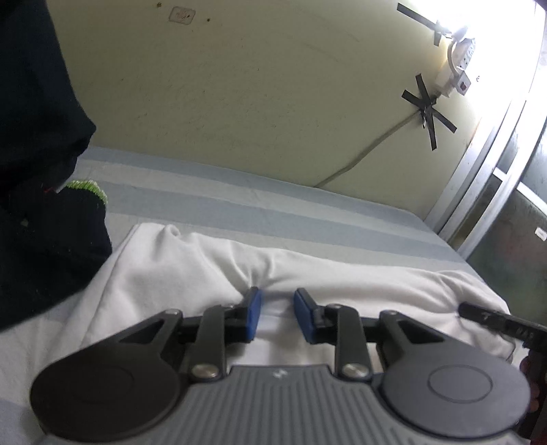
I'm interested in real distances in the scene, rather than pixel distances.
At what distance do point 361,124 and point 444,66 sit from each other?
0.921 feet

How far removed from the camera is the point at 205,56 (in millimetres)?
311

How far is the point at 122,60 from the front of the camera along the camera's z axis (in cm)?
26.6

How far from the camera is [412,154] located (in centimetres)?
55.8

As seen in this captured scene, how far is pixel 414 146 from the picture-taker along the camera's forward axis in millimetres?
545

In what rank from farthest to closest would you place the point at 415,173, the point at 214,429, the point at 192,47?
the point at 415,173
the point at 192,47
the point at 214,429

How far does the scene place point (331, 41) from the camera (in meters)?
0.346

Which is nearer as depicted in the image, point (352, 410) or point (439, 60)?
point (352, 410)

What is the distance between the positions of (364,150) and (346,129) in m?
0.074

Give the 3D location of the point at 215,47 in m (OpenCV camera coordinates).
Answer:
(-0.092, -0.282, 0.306)

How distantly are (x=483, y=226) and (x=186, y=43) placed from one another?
0.806 meters

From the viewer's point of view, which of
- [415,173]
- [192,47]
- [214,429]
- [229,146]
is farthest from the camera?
[415,173]

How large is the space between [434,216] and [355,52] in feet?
1.796

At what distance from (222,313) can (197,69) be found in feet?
1.223

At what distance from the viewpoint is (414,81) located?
1.421 feet

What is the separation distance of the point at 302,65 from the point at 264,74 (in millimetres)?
68

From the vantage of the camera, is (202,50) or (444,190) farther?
(444,190)

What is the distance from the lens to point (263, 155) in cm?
44.7

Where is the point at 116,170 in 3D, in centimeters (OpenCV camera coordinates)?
(-17.5, -6.9, 23.7)

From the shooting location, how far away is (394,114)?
18.79 inches

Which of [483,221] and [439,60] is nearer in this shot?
[439,60]

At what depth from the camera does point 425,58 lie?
0.396m

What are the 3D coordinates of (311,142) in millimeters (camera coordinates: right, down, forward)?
(68, -172, 463)
